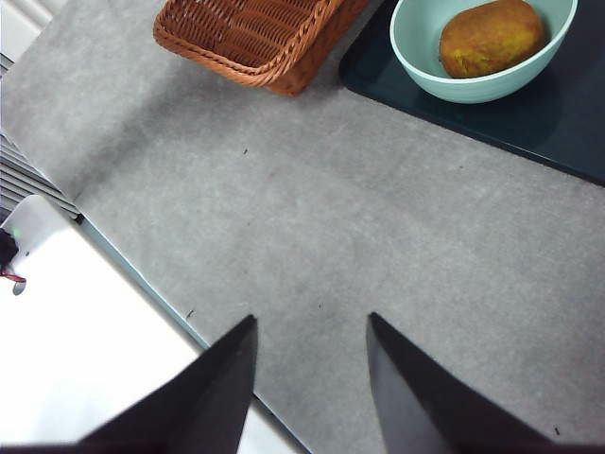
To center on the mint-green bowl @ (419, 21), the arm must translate right.
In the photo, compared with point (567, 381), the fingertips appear higher.
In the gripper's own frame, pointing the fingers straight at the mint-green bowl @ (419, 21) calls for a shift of 3.3 in to the right and 3.9 in up.
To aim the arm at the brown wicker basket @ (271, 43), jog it 1.5 in to the left and 3.5 in up.
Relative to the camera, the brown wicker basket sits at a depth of 17.0 in.
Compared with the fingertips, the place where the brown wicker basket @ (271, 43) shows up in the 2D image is higher.
